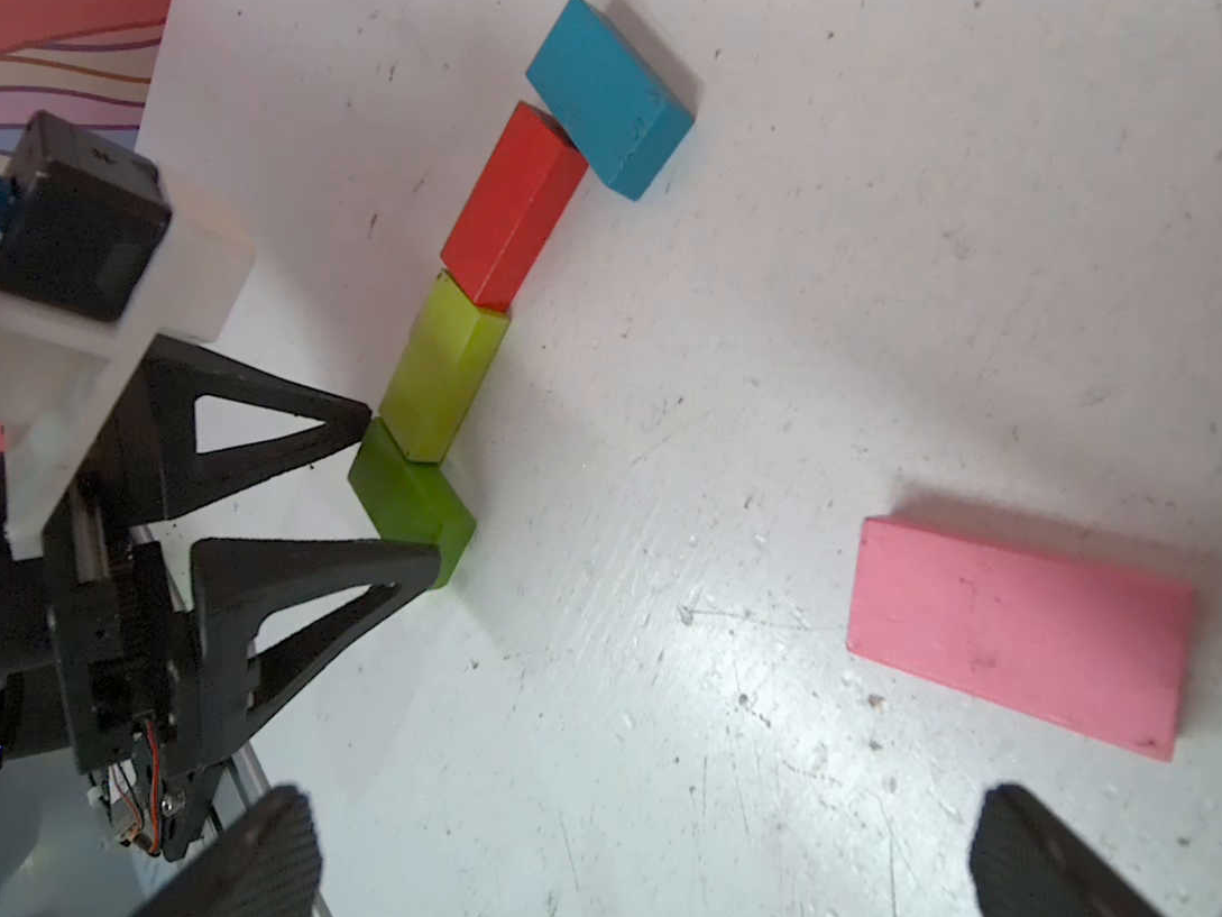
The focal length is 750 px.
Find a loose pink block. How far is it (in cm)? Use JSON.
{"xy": [1023, 635], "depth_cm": 14.8}
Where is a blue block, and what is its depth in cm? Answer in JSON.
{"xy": [608, 97], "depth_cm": 23.0}
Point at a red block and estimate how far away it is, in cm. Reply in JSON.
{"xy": [516, 209], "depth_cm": 25.2}
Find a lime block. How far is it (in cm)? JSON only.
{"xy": [443, 363], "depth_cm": 27.0}
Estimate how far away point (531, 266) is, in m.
0.263
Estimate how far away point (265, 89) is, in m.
0.408
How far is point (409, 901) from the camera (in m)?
0.277
